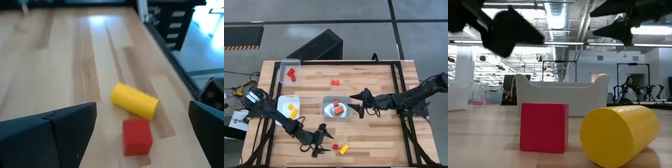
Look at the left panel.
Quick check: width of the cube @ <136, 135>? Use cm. 3.1 cm
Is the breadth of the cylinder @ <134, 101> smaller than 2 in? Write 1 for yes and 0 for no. 1
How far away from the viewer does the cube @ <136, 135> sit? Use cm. 16.6 cm
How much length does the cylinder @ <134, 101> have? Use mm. 63 mm
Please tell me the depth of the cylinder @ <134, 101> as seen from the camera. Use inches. 8.1 in
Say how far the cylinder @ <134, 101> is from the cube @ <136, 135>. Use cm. 5.0 cm
